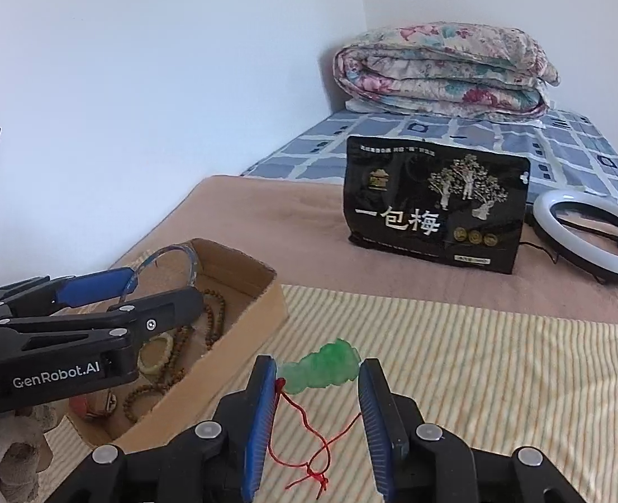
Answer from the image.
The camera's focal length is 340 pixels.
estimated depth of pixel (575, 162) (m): 0.68
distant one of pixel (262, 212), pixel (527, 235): pixel (262, 212)
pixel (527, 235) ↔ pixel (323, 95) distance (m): 0.91
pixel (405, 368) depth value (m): 0.31
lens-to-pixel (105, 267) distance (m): 0.56
